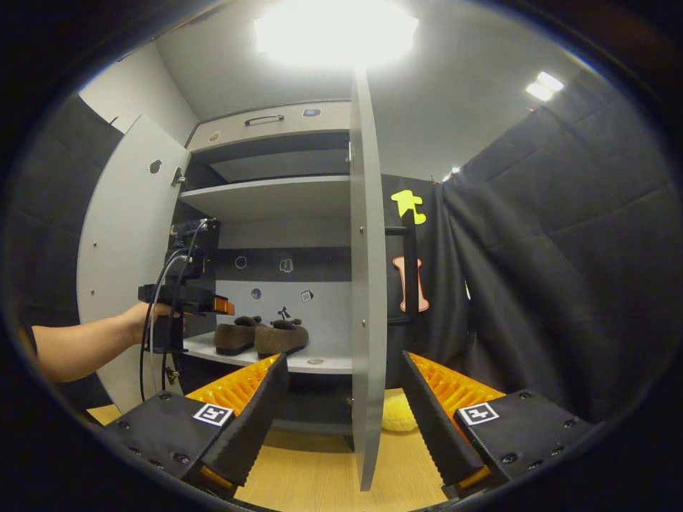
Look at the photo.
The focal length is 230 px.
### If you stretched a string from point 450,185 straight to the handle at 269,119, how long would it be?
1164 mm.

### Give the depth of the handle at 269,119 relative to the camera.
513 mm.

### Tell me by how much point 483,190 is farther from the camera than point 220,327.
481 mm.

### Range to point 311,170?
707 mm.

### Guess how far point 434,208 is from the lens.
1320 mm.

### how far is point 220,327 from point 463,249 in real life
1155 mm.

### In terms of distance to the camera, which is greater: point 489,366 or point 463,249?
Point 463,249.

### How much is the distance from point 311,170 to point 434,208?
920 mm.

